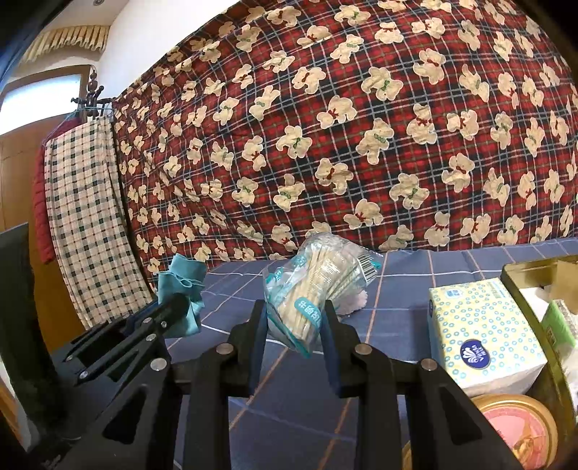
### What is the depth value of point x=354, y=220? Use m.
0.425 m

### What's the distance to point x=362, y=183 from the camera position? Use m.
0.388 m

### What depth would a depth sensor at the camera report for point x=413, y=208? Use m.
0.369 m

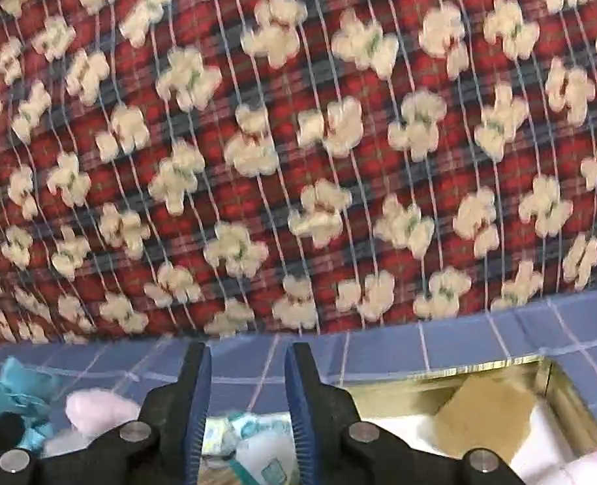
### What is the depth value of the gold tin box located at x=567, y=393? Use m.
0.240 m

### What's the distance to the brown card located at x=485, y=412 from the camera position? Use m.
0.243 m

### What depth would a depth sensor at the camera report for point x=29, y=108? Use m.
0.435 m

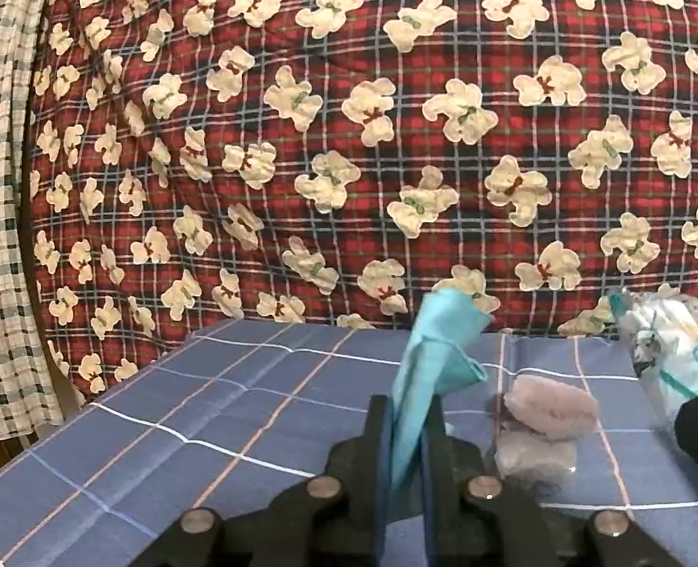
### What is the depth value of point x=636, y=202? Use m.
0.357 m

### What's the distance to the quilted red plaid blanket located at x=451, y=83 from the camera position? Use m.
0.383 m

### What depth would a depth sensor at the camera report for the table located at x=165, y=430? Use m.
0.296 m

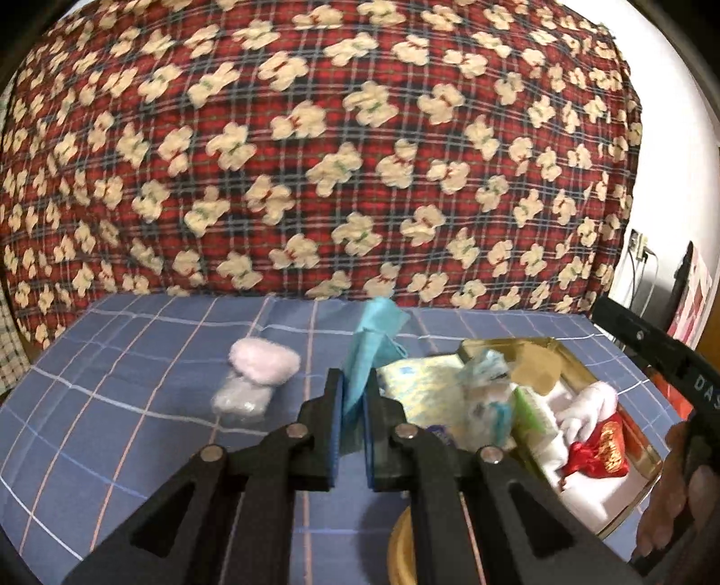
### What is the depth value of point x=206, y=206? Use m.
0.358 m

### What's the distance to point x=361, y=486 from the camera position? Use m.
0.193 m

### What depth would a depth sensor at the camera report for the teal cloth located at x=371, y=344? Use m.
0.107 m

